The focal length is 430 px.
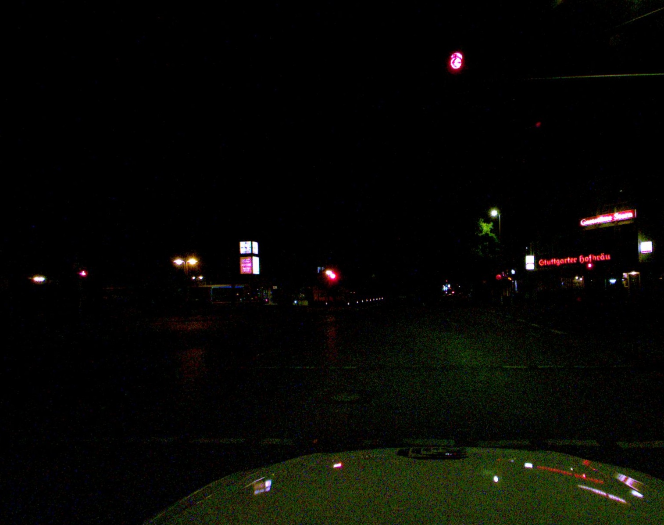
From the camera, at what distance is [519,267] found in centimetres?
4759

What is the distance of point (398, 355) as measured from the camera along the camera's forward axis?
31.7ft

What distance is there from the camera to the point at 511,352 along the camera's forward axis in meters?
9.34

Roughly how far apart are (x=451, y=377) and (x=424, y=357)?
227 cm

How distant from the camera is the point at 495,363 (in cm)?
807

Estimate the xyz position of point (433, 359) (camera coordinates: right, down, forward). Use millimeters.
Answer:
(2139, 2022, 8701)

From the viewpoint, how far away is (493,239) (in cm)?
3716

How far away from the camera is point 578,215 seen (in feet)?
110

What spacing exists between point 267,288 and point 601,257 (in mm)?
40331

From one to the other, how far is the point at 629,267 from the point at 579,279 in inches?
192

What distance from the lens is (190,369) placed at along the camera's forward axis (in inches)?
370

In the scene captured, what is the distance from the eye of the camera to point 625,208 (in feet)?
97.6

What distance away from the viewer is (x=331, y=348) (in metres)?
11.5

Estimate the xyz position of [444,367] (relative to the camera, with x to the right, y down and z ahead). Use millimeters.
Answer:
(2123, 1975, 7782)

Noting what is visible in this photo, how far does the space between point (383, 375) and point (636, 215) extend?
102 feet

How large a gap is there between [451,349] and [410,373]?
3234 mm

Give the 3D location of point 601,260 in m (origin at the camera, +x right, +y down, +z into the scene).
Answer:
(21.92, -0.32, 31.35)

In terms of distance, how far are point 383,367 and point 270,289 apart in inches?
1909
